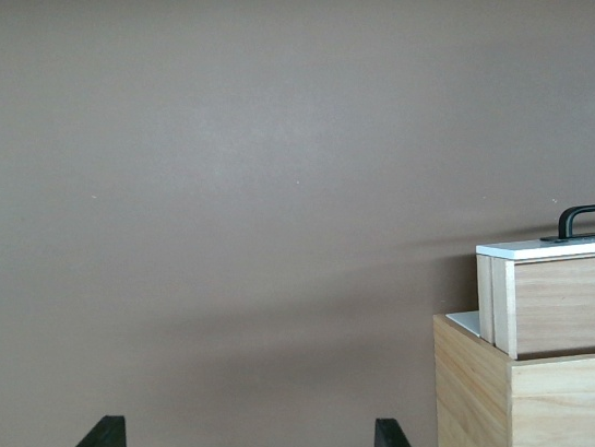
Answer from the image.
Gripper-view vertical move to the handle - Up
the handle L/R - Right
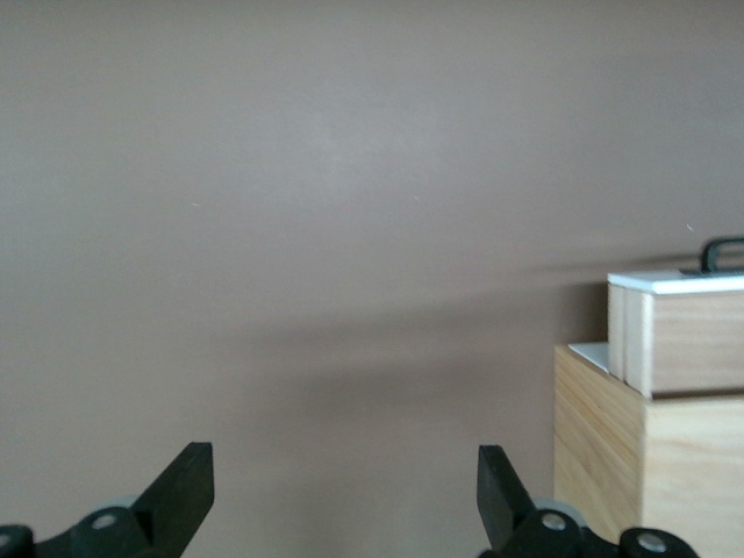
Gripper-view vertical move to the handle - Up
the handle L/R - Right
